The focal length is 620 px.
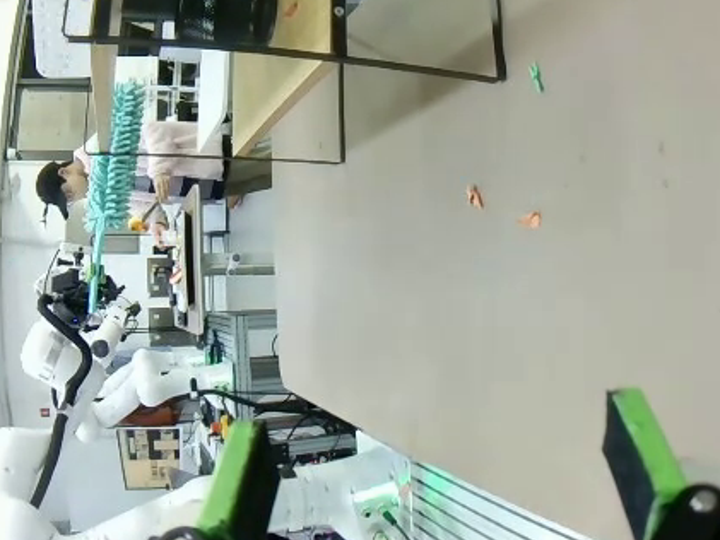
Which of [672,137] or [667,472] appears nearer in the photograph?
[667,472]

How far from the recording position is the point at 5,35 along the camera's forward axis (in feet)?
13.35

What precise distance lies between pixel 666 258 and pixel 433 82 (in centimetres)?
35.0

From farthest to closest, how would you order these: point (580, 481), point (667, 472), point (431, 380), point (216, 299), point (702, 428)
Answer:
point (216, 299), point (431, 380), point (580, 481), point (702, 428), point (667, 472)

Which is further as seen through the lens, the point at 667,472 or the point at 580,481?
the point at 580,481

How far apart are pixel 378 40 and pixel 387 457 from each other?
0.72 metres

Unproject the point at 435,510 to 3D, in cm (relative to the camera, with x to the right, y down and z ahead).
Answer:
(11.7, 39.7, 95.7)

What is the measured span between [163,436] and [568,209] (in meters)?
3.21

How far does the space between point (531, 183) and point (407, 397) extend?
0.33 metres

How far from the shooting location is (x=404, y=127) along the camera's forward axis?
69.5 cm

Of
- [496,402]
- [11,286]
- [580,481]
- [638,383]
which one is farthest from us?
[11,286]

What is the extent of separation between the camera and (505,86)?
0.51m

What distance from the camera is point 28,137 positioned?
4.71m

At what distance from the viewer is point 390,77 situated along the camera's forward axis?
722mm

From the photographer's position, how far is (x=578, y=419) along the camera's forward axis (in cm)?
43.8

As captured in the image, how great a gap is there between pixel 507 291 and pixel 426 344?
0.541 ft

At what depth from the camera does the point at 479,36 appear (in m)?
0.54

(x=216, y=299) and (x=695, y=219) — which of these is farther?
(x=216, y=299)

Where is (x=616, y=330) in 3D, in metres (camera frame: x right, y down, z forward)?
(0.176, 0.044, 0.398)

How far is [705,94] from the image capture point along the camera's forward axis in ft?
1.03

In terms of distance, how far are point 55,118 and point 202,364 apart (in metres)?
3.40

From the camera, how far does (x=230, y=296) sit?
3077 millimetres

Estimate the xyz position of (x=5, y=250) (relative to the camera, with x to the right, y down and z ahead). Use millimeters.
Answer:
(-3157, -127, 4859)
